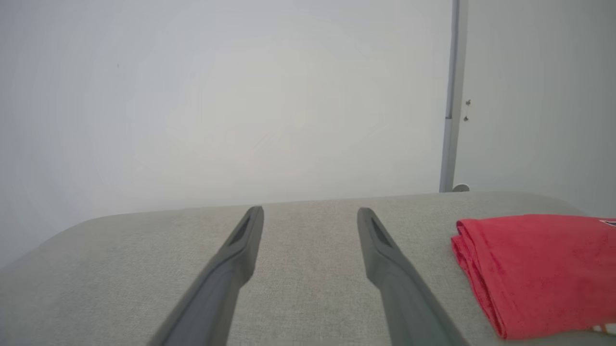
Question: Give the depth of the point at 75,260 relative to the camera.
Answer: 398 mm

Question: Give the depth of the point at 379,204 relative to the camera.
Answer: 408 mm

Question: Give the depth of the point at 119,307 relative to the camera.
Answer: 280 mm

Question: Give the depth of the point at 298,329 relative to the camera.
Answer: 223 mm

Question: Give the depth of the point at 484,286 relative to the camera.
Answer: 229 mm

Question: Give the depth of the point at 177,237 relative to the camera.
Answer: 403 mm

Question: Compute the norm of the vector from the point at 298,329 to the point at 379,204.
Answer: 245 mm

